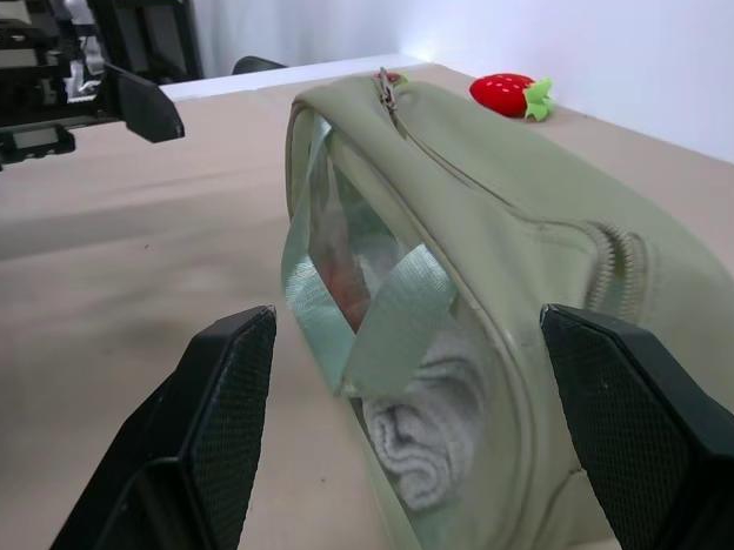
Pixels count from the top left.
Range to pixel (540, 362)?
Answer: 105 millimeters.
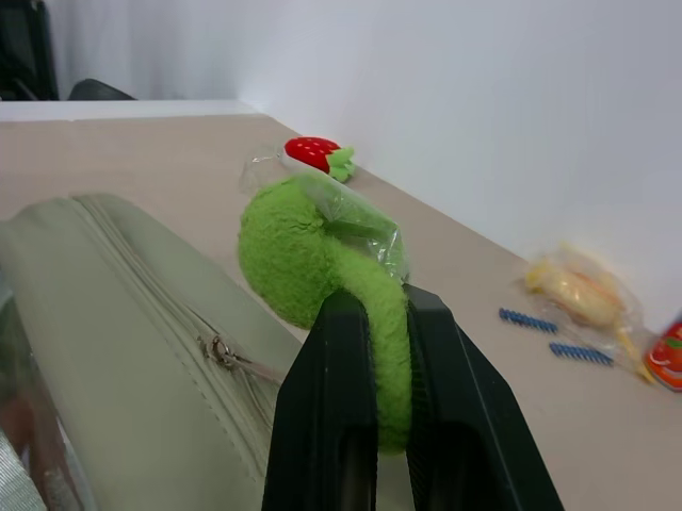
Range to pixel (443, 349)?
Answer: 67 millimeters.
